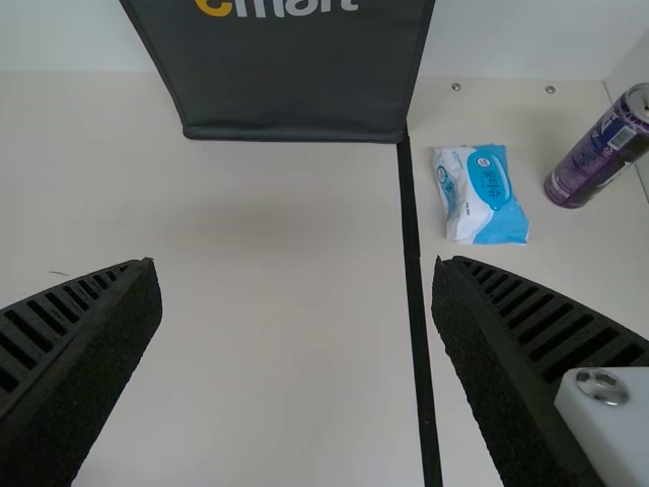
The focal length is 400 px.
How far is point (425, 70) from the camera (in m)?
0.592
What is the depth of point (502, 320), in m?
0.085
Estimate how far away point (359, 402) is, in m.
0.403
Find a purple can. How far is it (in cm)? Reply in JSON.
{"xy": [598, 147], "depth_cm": 41.6}
